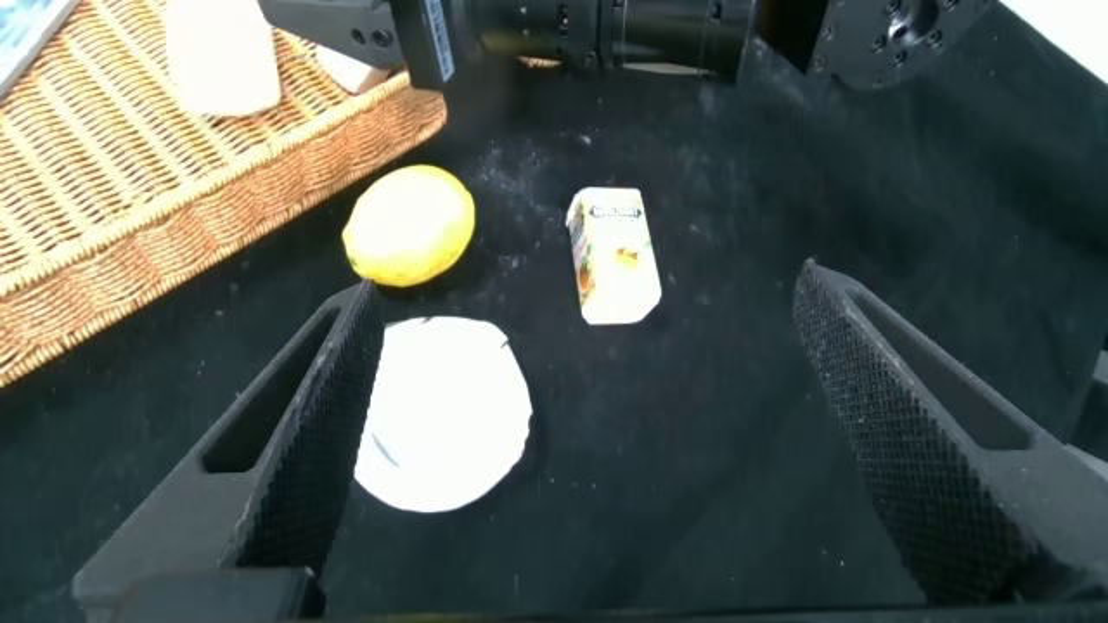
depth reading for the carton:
34.3 centimeters.
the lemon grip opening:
8.0 centimeters.
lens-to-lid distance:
30.1 centimeters.
